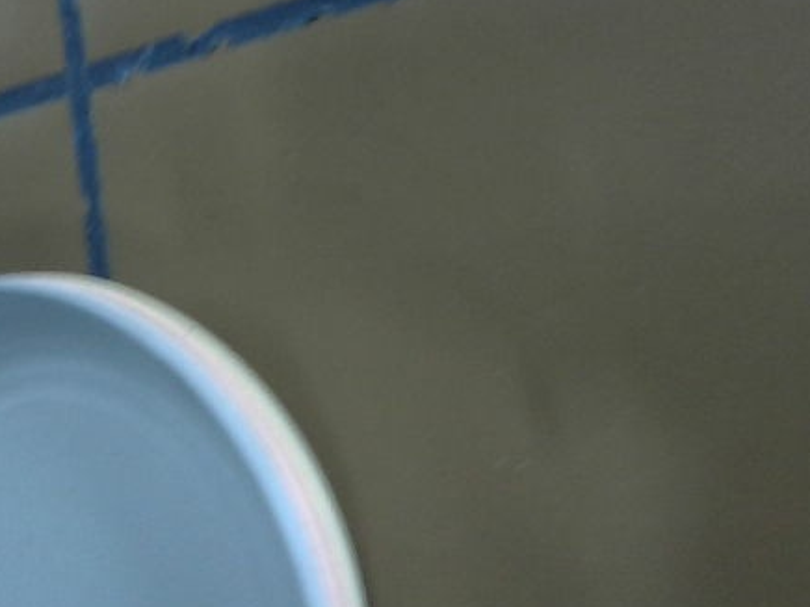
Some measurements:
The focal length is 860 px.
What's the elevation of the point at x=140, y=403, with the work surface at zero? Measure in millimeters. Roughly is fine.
20
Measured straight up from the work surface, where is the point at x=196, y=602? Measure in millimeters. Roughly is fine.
17
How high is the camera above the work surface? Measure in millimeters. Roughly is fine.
242
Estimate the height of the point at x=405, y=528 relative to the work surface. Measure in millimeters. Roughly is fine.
0
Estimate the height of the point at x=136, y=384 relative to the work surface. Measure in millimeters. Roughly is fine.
21
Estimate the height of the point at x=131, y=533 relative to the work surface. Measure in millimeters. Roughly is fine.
16
